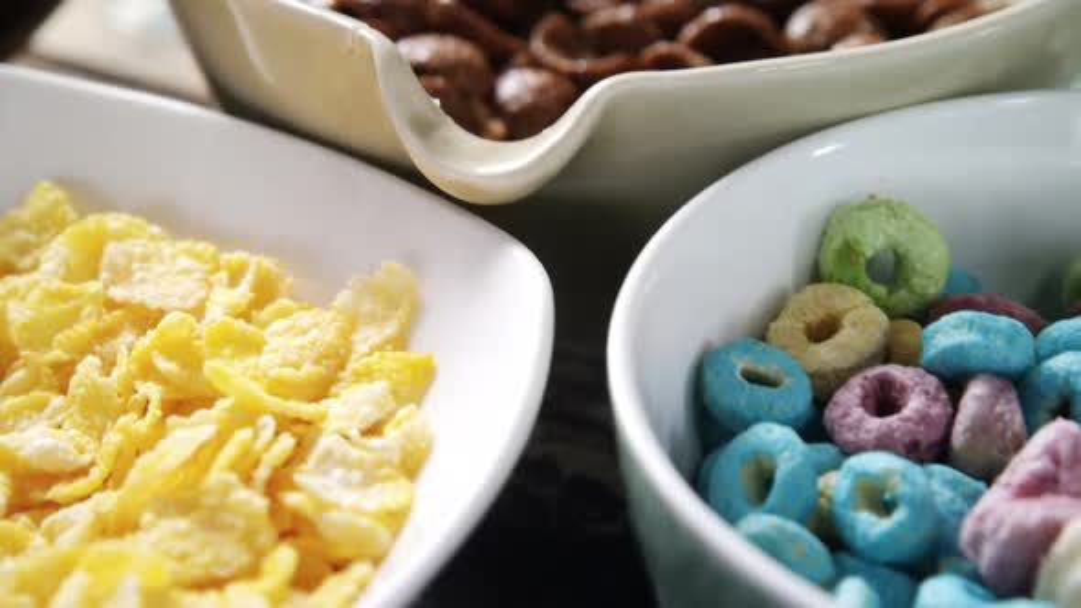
I want to know how far the green ring cereal @ (x=882, y=238) is from the camera. No need to be exact.
228 mm
Determine whether the green ring cereal @ (x=882, y=238) is narrower than 40 mm. Answer yes or no.
yes
What's the span of the pink ring cereal @ (x=891, y=412) along its longest direction? No need to be exact.
15 mm
The blue ring cereal @ (x=977, y=347) — real length? No need to be exact.
13 mm
